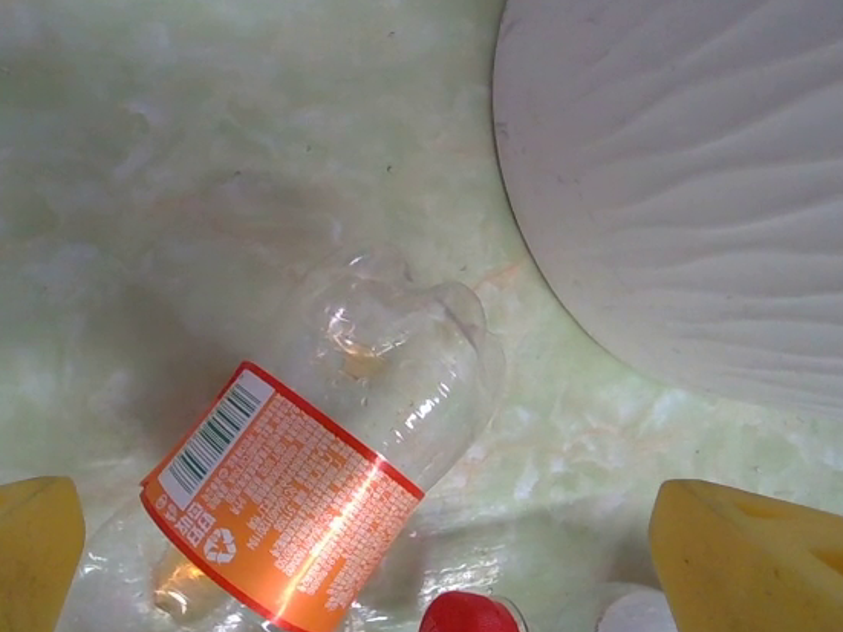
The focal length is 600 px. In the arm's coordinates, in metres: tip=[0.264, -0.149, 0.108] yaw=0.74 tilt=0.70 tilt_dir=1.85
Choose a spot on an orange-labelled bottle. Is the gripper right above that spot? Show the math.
Orange-labelled bottle: at (289, 507)
Where the gripper would land: (302, 436)
Error right in the picture ≈ -0.003 m
Error up in the picture ≈ -0.015 m
Picture right, in the arm's axes = (cos(yaw), sin(yaw)) = (cos(0.74), sin(0.74)) = (0.738, 0.674)
Picture up, in the arm's axes = (-sin(yaw), cos(yaw)) = (-0.674, 0.738)
Move = error right × picture right + error up × picture up = -0.003 × (0.738, 0.674) + (-0.015) × (-0.674, 0.738) = (0.008, -0.013) m
Goal = tip + move = (0.264, -0.149) + (0.008, -0.013) = (0.272, -0.162) m
Length of the move = √(0.008² + (-0.013)²) = 0.015 m
Lined up (within 0.02 m)? 0.015 < 0.02, so yes
